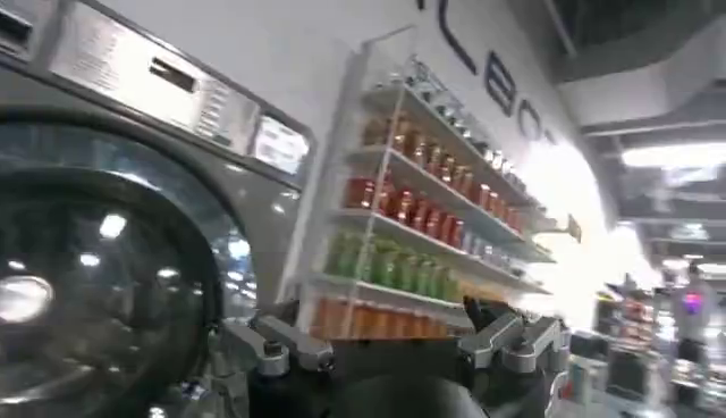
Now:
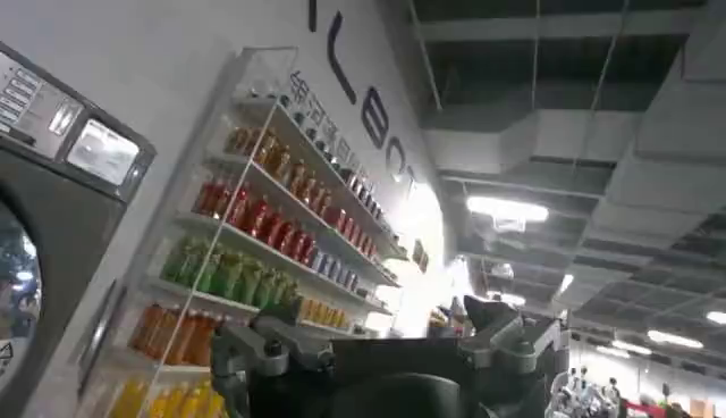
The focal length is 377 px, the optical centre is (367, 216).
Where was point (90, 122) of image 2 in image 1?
[266, 119]
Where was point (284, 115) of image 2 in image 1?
[412, 96]
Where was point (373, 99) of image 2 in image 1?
[494, 64]
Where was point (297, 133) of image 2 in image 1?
[427, 113]
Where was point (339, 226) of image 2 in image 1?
[483, 203]
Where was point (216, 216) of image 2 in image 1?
[366, 207]
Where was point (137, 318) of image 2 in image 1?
[312, 311]
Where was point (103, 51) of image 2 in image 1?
[251, 78]
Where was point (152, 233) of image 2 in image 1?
[313, 233]
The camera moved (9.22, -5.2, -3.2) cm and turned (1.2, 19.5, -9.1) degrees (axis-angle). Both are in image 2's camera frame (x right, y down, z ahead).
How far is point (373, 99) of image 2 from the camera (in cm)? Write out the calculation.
In image 1: (494, 64)
Lens distortion: small
With the camera's turn undone = (494, 64) rotated by (-1.2, -19.5, 9.1) degrees = (381, 93)
Parallax in x = 381 - 373 = 8 px, too small to triangulate
Depth ~ 346.3 cm
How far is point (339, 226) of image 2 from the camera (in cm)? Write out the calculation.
In image 1: (483, 203)
Lens distortion: small
With the camera's turn undone = (483, 203) rotated by (-1.2, -19.5, 9.1) degrees = (352, 219)
Parallax in x = 352 - 339 = 13 px
Pixels from centre = 352 - 367 = -15 px
Depth = (focal length * move right - pixels from centre * move ahead) / parallax = (377 * 9.22 - (-15) * (-3.2)) / 13 = (3475.94 - 48) / 13 = 3427.94 / 13 = 263.7 cm
